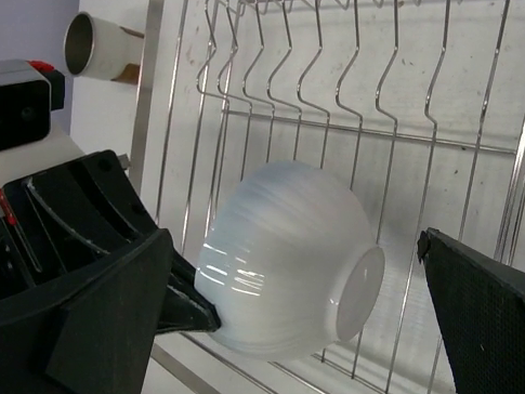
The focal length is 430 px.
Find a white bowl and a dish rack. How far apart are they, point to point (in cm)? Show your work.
White bowl: pixel (292, 262), depth ≈ 20.3 cm
Dish rack: pixel (371, 48), depth ≈ 35.4 cm
Offset across the image ≈ 16.1 cm
Depth offset = 35.4 - 20.3 = 15.1 cm
Distance = √(offset across the image² + depth offset²) = √(16.1² + 15.1²) = 22.1 cm
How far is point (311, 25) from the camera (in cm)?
39.3
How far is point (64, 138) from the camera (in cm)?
25.4
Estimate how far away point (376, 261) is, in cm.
23.2
